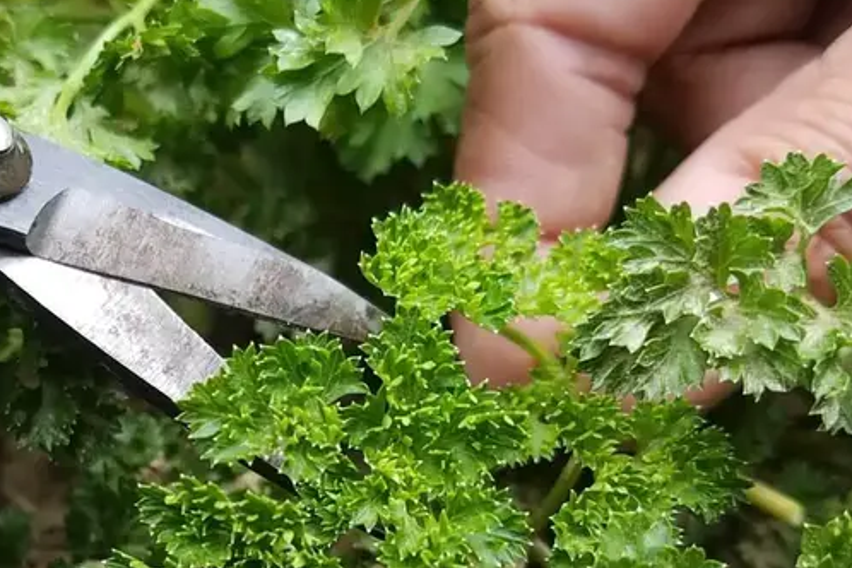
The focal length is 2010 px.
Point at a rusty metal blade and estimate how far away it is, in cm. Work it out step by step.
Location: (195, 266)
Edge pixels: (35, 218), (380, 320)
Apparent size = √((380 - 35)² + (320 - 218)²) = 360 px
Physical size ≈ 3.7 cm
Depth = focal length · physical size / apparent size = 2010 · 3.7 / 360 = 20.7 cm
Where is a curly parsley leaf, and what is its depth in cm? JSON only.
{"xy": [750, 303], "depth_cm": 19.7}
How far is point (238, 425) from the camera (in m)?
0.20
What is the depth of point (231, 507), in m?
0.19
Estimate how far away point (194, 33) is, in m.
0.23
